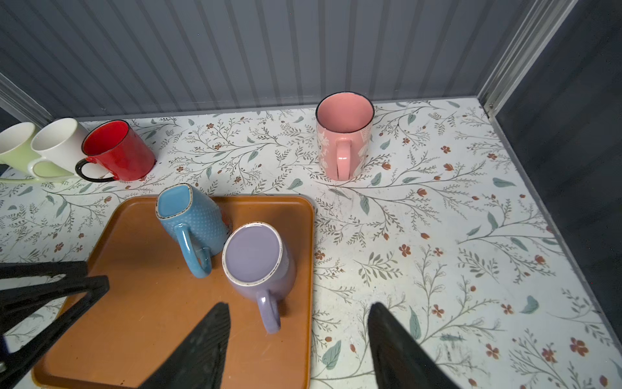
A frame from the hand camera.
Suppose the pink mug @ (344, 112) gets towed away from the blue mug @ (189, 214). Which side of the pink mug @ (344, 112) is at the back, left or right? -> Left.
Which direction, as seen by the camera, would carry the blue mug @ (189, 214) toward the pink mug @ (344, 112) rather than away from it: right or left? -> Right.
